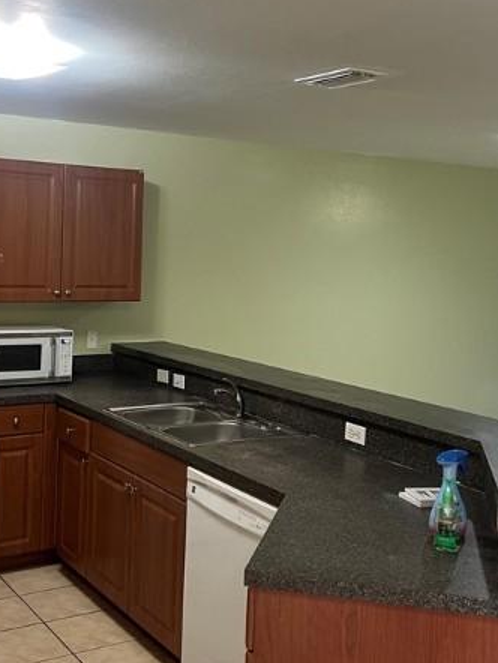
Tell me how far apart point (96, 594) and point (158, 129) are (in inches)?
103

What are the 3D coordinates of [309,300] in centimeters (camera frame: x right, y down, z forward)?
(42, -22, 586)

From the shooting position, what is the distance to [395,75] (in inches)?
130

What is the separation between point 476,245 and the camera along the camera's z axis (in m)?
6.68

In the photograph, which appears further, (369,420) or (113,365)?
(113,365)

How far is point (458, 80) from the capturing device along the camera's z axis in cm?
334

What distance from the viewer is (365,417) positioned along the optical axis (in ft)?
10.3

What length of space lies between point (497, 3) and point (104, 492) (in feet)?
8.28

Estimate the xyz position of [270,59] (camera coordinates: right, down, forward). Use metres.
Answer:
(0.08, -1.02, 3.06)

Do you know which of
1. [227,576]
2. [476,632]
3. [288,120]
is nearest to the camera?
[476,632]

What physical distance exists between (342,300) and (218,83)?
2.75 meters

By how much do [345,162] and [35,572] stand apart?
3420 millimetres

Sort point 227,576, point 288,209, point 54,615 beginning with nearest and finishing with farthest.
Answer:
point 227,576 < point 54,615 < point 288,209

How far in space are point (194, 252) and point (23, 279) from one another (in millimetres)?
1327

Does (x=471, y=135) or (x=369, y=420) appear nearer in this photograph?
(x=369, y=420)

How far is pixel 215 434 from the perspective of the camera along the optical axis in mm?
3641

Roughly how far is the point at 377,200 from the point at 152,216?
6.08 feet

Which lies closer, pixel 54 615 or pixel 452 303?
pixel 54 615

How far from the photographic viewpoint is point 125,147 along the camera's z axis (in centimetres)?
491

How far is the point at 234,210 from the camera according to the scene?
17.8 feet

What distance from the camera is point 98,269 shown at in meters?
4.52

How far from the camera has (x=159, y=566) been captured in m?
3.28

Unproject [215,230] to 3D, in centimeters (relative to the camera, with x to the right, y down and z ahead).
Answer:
(-22, -66, 536)
